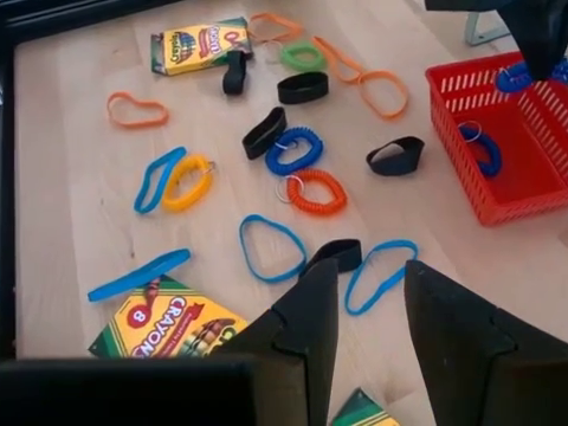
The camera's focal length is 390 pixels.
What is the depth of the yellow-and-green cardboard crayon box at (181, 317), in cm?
29.4
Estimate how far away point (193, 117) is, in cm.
39.9
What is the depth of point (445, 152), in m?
0.366
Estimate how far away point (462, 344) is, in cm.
7.1
